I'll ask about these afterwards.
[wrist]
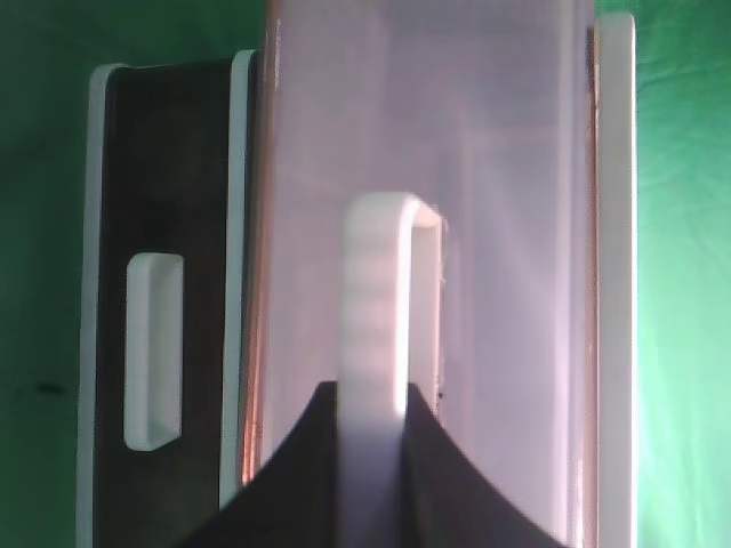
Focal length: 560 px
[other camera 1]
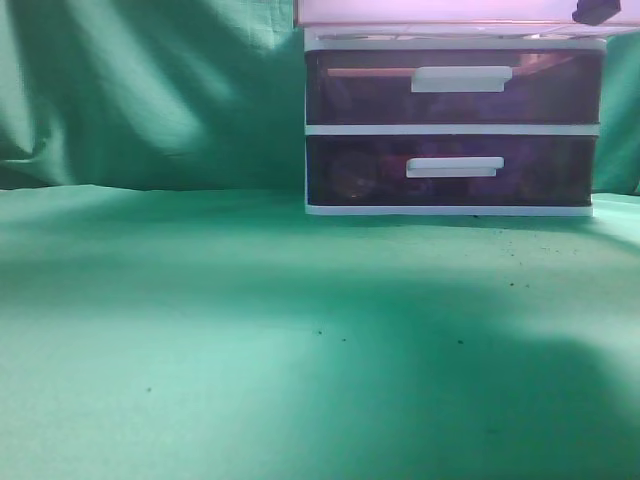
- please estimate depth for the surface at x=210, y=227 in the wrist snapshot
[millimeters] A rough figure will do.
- 315 mm
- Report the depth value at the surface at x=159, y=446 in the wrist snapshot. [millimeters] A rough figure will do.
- 291 mm
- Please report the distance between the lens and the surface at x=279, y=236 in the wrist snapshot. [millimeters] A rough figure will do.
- 297 mm
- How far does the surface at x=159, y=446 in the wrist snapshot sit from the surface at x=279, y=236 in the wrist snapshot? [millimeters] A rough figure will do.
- 125 mm
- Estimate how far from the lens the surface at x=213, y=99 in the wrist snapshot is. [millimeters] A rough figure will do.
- 324 mm
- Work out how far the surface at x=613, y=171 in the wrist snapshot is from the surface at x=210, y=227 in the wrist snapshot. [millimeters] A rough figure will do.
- 211 mm
